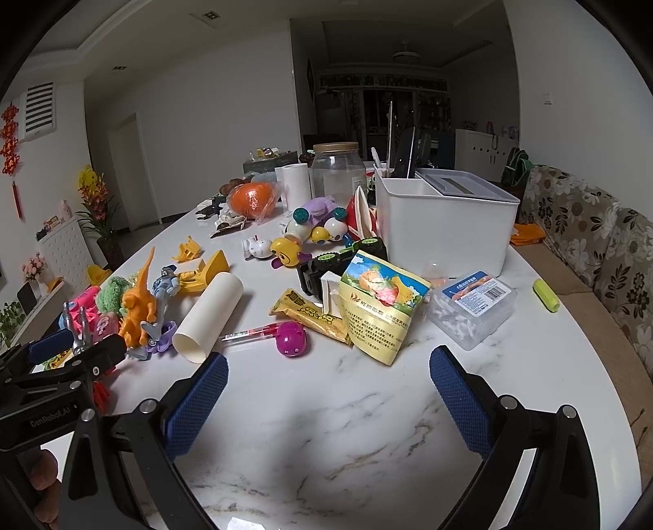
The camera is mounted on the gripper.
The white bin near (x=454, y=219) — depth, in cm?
~23.3 centimetres
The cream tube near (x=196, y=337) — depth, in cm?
~18.6 centimetres
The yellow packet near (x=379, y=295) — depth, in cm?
~19.4 centimetres
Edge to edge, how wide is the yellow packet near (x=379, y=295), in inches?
~2.5 inches
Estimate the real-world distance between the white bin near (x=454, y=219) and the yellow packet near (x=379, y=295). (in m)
~0.125 metres
